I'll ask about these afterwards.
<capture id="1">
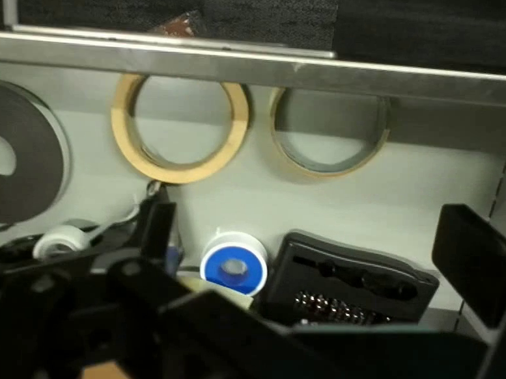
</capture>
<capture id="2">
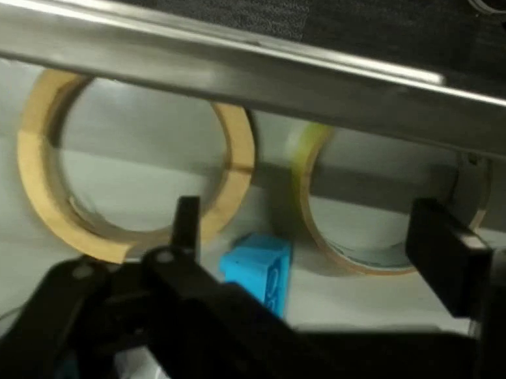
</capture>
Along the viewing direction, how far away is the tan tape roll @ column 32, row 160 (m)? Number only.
0.216
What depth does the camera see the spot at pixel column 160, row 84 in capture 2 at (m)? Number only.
0.178
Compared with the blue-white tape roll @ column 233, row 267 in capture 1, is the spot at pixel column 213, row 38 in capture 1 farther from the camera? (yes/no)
yes
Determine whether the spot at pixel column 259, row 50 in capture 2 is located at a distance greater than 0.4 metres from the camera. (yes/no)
no
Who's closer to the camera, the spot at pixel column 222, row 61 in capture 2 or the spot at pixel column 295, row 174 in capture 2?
spot at pixel column 222, row 61 in capture 2
